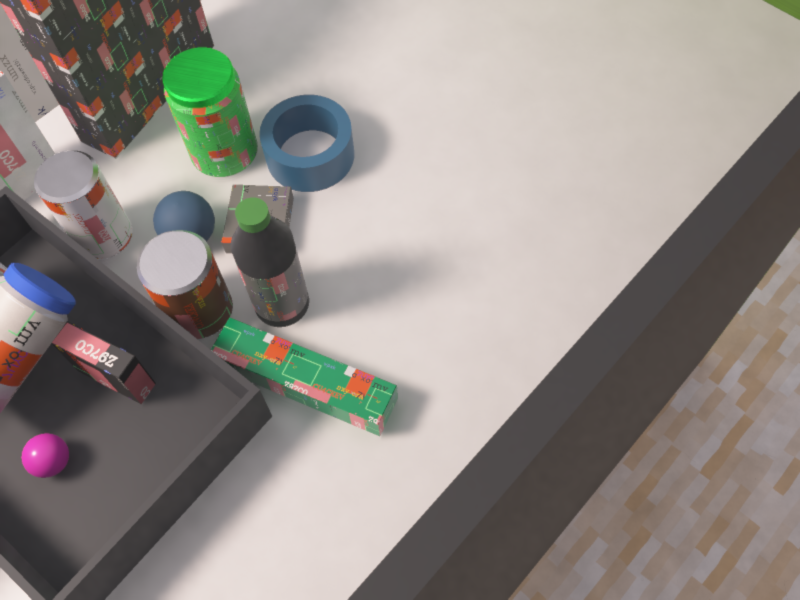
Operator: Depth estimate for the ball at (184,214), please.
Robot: 35.7 inches
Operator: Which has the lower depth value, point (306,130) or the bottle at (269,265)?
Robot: the bottle at (269,265)
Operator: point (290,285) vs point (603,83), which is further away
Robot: point (603,83)
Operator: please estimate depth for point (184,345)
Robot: 33.8 inches
